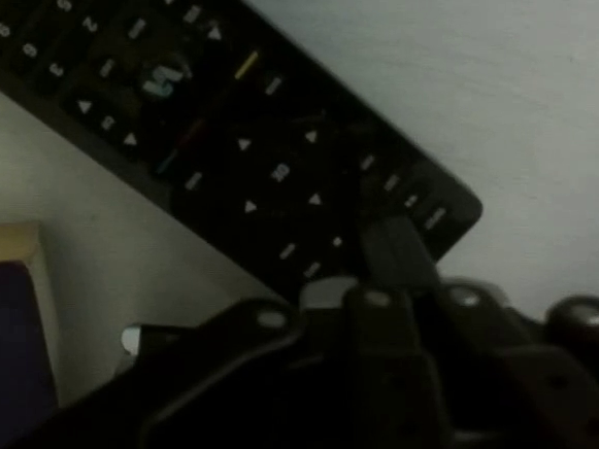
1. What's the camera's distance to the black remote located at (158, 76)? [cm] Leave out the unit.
18.0
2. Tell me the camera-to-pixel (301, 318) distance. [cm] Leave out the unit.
12.3
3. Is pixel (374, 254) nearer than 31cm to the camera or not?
yes
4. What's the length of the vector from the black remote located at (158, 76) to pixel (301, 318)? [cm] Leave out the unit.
8.3
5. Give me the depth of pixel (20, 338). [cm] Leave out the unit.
20.1
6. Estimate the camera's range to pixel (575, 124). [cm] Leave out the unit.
22.6
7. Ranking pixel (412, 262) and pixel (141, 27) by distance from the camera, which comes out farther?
pixel (141, 27)
